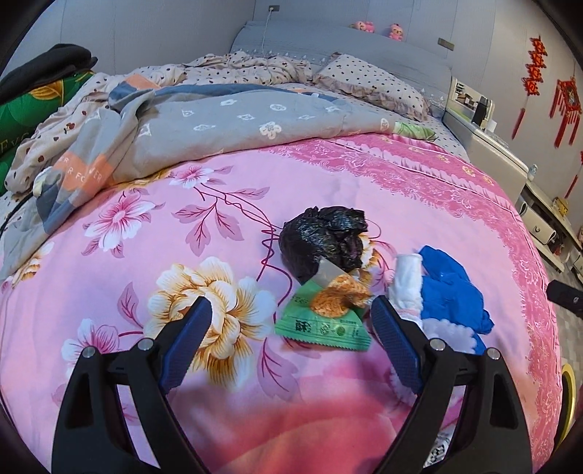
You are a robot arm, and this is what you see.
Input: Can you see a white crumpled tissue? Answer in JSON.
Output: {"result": true}
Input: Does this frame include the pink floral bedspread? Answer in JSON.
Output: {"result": true}
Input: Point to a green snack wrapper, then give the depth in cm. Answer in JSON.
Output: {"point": [321, 326], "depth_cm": 15}
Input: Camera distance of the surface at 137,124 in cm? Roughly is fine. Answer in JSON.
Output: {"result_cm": 27}
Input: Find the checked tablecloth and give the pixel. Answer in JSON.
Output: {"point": null}
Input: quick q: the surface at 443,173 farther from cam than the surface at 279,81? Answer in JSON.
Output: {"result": false}
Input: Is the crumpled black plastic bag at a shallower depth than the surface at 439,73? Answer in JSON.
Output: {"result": true}
